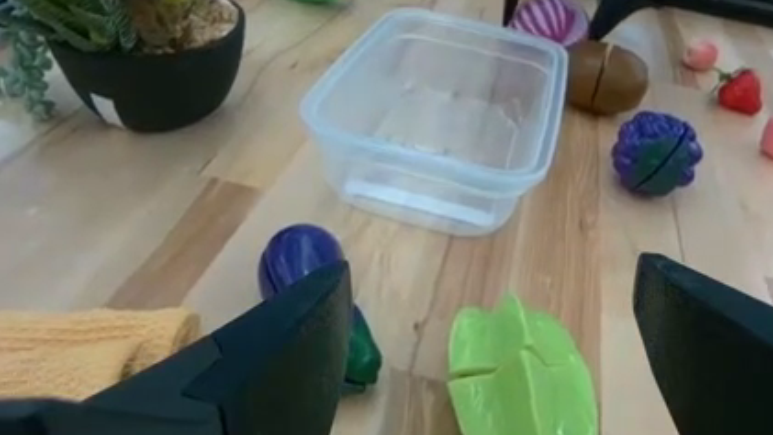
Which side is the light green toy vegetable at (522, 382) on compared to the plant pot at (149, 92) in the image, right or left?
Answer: right
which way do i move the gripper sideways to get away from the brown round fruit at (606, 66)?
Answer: left
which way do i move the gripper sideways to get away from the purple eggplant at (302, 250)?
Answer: right
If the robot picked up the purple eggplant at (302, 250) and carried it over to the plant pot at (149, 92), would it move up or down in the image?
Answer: up
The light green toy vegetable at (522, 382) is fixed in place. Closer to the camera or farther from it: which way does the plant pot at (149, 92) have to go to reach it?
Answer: closer
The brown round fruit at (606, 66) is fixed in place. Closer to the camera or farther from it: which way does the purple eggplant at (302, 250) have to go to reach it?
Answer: farther
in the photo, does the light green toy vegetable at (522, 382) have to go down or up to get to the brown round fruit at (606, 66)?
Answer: up
